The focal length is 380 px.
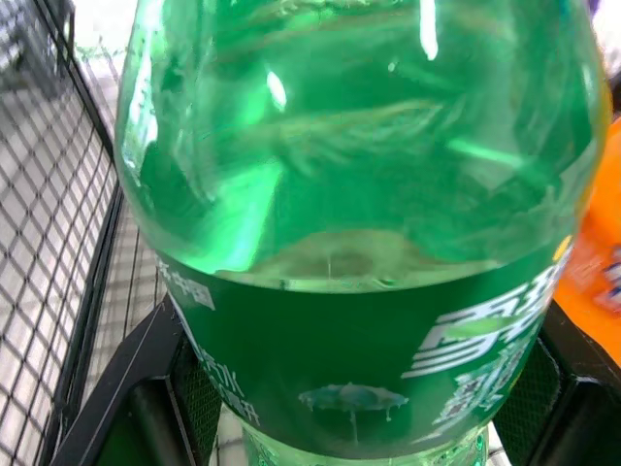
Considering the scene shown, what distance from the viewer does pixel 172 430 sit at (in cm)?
6.6

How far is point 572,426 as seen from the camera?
6.1 centimetres

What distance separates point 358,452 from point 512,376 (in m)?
0.028

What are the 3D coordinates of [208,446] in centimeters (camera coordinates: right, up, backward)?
(-2.0, -4.2, -7.5)

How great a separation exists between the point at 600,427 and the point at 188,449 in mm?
69

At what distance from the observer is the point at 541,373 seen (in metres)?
0.066

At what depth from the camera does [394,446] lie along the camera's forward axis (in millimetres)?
63

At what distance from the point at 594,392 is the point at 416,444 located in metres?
0.029

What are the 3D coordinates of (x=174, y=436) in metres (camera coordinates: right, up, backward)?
(-0.024, -0.036, -0.067)

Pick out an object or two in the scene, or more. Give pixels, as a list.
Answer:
- green bottle (360, 243)

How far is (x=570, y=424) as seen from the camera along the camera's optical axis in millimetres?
61

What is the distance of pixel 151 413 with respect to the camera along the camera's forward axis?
6.2 cm

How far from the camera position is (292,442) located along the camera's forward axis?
64 millimetres

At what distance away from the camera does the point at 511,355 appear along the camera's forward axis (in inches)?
2.27

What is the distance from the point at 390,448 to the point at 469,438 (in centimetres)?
1.7
